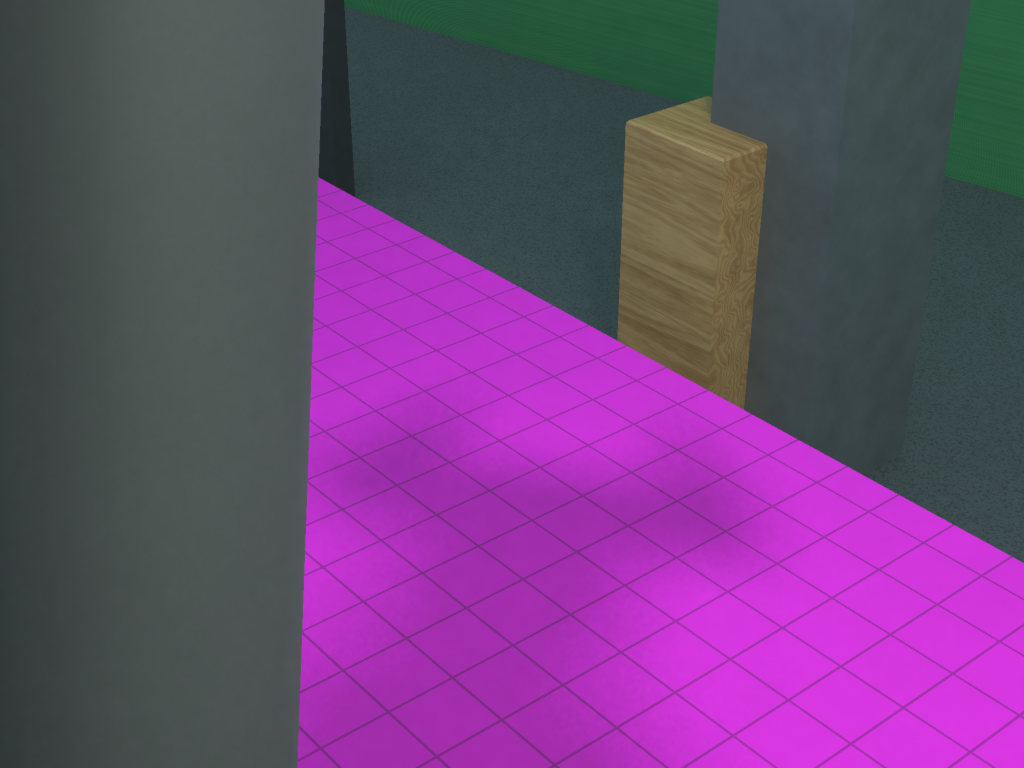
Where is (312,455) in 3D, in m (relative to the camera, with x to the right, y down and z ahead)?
(-0.109, 0.039, 0.839)

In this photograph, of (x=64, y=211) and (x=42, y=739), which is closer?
(x=64, y=211)

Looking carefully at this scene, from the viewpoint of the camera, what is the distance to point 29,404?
0.216m

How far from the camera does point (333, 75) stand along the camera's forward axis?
3.252 metres

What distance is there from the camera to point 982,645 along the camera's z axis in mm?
701

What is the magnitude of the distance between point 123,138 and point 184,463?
49mm

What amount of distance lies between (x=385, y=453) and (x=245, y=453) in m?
0.612

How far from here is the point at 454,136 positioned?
3.794m

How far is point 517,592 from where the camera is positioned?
0.735 metres

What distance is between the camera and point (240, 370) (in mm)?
225

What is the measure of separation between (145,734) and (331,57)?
10.180 feet

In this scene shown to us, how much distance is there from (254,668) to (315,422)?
0.628m

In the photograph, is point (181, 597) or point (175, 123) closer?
point (175, 123)

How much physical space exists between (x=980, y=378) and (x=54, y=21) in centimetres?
271.9

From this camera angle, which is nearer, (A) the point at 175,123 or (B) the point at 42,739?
(A) the point at 175,123

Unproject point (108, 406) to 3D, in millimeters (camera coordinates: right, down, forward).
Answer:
(-57, 3, 216)

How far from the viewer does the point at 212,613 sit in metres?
0.234

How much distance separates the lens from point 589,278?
3.112 metres

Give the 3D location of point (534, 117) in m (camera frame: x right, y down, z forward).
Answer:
(0.058, -0.681, 3.908)

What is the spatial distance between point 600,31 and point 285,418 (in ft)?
13.087

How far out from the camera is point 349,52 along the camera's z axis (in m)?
4.359
